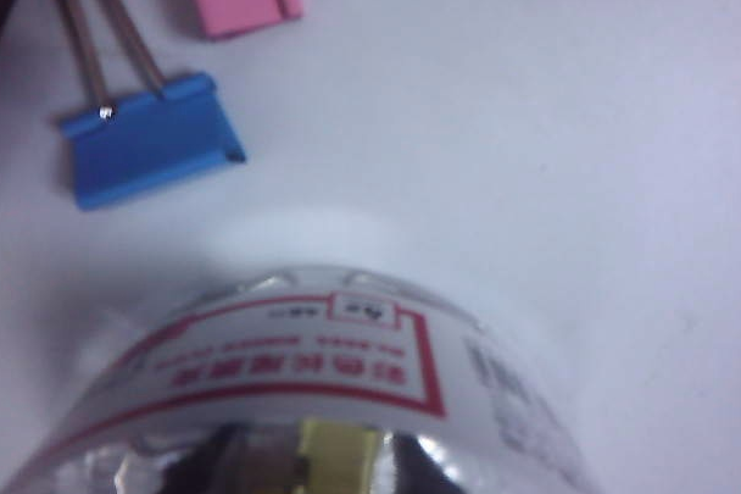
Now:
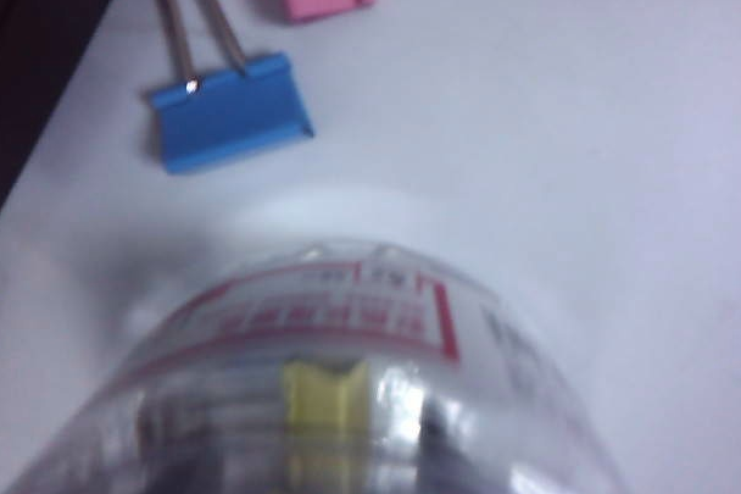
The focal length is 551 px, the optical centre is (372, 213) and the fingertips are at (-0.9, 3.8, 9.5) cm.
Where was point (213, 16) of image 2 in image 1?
[126, 34]
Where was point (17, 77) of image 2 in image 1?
out of view
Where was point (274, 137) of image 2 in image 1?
[202, 164]
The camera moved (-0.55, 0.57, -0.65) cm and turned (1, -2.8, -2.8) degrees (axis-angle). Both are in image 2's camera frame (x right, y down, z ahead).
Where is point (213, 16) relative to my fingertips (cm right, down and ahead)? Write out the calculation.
Same point in image 1: (126, 34)
Lens distortion: small
Without the rotation = (126, 34) rotated by (-1, 2.8, 2.8) degrees = (167, 37)
Parallax in x = 167 − 213 = -46 px
Pixels from centre = 167 − 372 = -205 px
Depth = (focal length × move right − pixels from centre × move ahead) / parallax = (551 × (-0.55) − (-205) × (-0.65)) / (-46) = (-303.05 − 133.25) / (-46) = -436.3 / (-46) = 9.5 cm
Right of the camera = (x − centre x) × depth / focal length = (213 − 372) × 9.5 / 551 = -2.7 cm
Down from the camera = (y − centre y) × depth / focal length = (16 − 213) × 9.5 / 551 = -3.4 cm
From the fingertips = (right, down, depth) − fingertips = (-2.7, -3.4, 9.5) − (-0.9, 3.8, 9.5) = (-1.8, -7.2, 0.0) cm
Between the fingers? no
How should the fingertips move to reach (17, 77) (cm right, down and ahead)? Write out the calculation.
Same point in image 1: out of view, so can't triangulate
Estimated depth ≈ 8.7 cm
Right of the camera = (x − centre x) × depth / focal length = (17 − 372) × 8.7 / 551 = -5.6 cm
Down from the camera = (y − centre y) × depth / focal length = (77 − 213) × 8.7 / 551 = -2.1 cm
From the fingertips = (right, down, depth) − fingertips = (-5.6, -2.1, 8.7) − (-0.9, 3.8, 9.5) = (-4.7, -5.9, -0.8) cm
Between the fingers? no
